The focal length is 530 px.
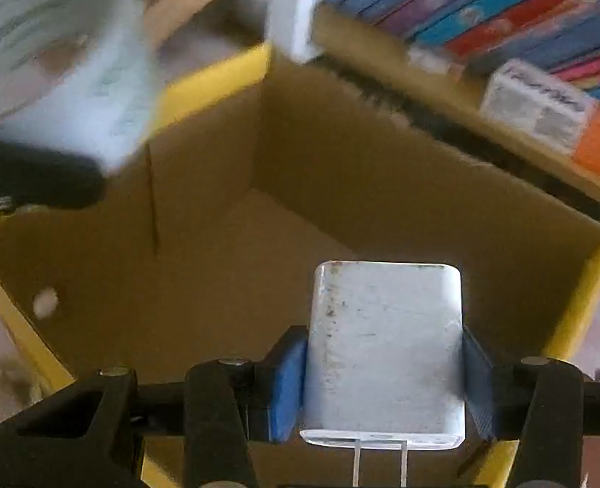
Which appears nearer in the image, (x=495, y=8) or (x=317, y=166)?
(x=317, y=166)

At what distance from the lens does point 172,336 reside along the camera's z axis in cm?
31.0

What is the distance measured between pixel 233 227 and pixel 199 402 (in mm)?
293

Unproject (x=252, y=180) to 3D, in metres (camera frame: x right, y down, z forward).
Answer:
(-0.035, -0.045, 0.388)

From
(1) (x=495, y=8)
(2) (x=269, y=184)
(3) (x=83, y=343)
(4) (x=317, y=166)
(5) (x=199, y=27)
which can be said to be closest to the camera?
(3) (x=83, y=343)

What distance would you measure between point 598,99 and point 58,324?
45.6 centimetres

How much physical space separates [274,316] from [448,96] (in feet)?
0.835

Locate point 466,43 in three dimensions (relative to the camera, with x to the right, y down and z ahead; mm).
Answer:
(153, -188, 467)

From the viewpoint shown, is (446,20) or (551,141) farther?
(446,20)

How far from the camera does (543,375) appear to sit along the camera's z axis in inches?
3.38

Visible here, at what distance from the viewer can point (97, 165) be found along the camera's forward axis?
0.504 ft

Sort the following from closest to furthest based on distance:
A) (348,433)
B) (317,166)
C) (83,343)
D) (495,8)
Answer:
(348,433)
(83,343)
(317,166)
(495,8)

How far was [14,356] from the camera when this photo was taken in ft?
0.931

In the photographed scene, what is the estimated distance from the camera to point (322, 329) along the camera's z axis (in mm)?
126

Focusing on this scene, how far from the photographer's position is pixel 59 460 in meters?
0.062

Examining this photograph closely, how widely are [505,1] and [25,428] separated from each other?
480 millimetres

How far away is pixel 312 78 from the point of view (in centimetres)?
30.8

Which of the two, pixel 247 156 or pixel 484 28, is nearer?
pixel 247 156

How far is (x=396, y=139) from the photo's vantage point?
289 millimetres

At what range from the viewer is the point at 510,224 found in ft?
0.873

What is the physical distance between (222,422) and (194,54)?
510 mm

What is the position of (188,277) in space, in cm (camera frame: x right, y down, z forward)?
(-7.1, 2.2, 33.9)

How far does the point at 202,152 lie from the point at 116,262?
0.279 feet
